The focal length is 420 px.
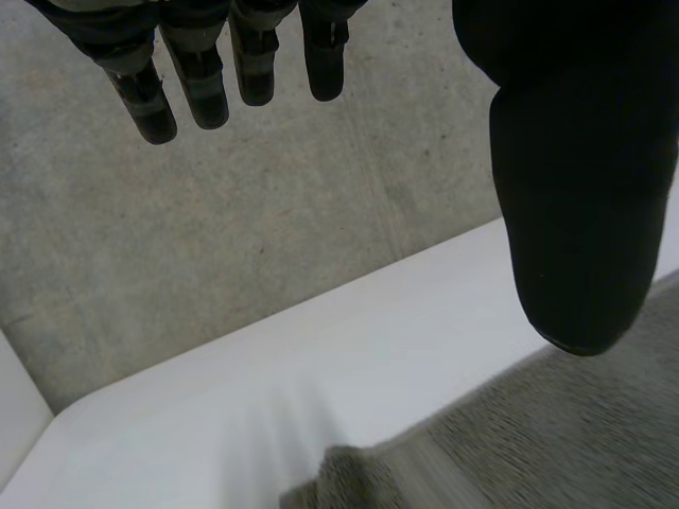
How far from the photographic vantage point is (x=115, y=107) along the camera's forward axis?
0.550 metres

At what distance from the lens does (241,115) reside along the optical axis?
0.595 metres

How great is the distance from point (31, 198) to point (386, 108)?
0.517m

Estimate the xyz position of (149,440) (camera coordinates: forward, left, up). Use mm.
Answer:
(441, 204, -195)

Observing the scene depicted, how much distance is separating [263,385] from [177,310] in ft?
0.720

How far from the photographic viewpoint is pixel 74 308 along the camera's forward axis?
580 millimetres

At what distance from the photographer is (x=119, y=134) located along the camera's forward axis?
557mm

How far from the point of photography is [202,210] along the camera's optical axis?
604 millimetres

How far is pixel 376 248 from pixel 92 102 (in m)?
0.453

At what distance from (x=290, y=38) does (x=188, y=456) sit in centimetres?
54.9

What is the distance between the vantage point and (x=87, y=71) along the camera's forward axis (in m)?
0.534

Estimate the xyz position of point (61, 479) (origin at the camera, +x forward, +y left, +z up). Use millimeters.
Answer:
(424, 287, -228)

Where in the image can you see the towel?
(552, 436)

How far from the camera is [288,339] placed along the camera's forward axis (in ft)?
1.852

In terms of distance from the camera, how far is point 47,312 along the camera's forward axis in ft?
1.876

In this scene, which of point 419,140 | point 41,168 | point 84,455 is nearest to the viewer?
point 84,455

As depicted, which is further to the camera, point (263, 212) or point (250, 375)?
point (263, 212)

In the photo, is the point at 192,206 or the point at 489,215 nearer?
the point at 192,206
